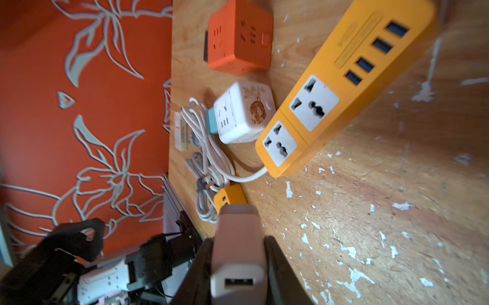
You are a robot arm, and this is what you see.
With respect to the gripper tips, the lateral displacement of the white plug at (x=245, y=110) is 0.4 centimetres right.
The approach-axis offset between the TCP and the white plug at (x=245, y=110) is 12.0 centimetres.
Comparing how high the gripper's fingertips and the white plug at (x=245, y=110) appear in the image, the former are lower.
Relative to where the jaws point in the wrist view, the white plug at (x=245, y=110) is 4.0 centimetres up.
